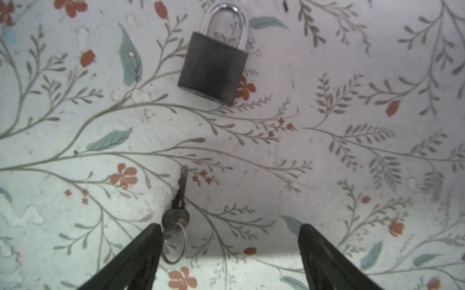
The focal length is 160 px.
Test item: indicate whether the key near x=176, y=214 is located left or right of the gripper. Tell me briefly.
The key near x=176, y=214 lies to the gripper's left.

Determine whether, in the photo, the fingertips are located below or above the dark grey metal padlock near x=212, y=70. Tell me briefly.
In the photo, the fingertips are below the dark grey metal padlock near x=212, y=70.

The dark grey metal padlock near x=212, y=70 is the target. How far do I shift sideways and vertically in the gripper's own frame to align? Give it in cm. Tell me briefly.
You'd move 0.9 centimeters to the left and 8.0 centimeters up.

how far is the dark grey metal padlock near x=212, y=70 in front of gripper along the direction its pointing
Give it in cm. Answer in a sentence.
Only counting the approach direction, the dark grey metal padlock near x=212, y=70 is forward of the fingertip plane by 3.2 centimeters.

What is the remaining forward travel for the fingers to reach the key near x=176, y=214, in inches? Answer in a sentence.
Projected onto the approach axis, the distance from the fingertips to the key near x=176, y=214 comes to 0.4 inches.

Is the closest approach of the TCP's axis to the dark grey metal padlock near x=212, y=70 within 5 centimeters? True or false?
False.

